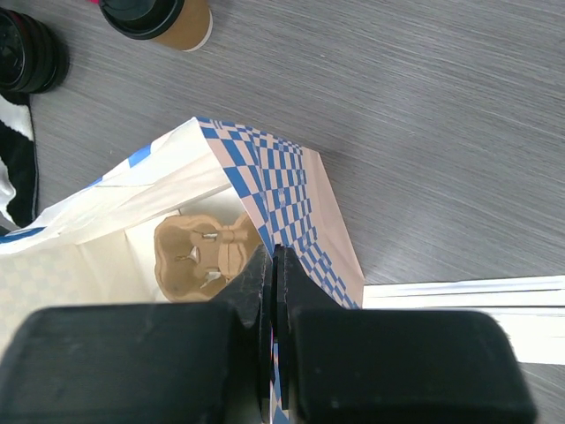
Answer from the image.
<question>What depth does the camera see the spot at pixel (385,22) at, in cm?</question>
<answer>34.9 cm.</answer>
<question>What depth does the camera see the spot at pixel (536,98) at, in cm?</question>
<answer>32.6 cm.</answer>
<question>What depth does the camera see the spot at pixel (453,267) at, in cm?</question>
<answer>36.2 cm.</answer>
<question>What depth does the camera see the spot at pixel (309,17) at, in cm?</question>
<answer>36.6 cm.</answer>
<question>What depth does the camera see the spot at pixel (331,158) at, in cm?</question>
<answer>37.8 cm.</answer>
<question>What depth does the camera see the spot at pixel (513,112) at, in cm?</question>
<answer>33.2 cm.</answer>
